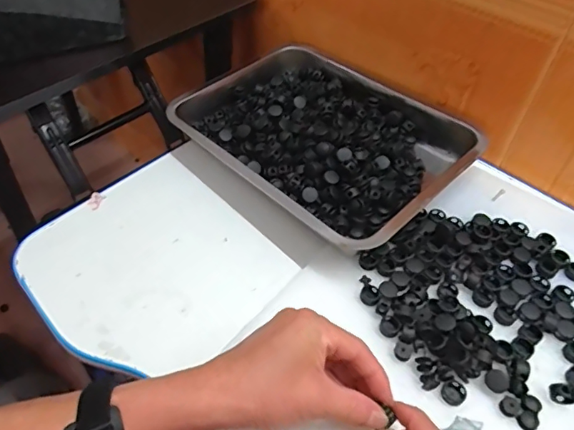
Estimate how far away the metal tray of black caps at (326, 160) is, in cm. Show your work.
Edge pixels: (167, 109), (483, 148)
Actual span ≈ 37.7 cm
Span in pixels = √((483 − 167)² + (148 − 109)²) = 318 px
Focal length ≈ 490 px
Depth = focal length × actual span / span in pixels = 490 × 37.7 / 318 = 58.1 cm
